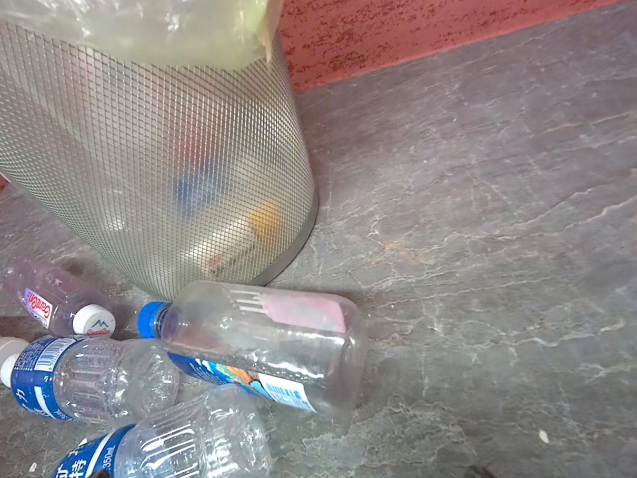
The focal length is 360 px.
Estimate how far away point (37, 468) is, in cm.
29.6
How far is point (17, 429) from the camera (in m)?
0.33
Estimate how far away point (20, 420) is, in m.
0.33
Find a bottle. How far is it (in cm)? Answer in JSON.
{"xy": [276, 340], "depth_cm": 21.2}
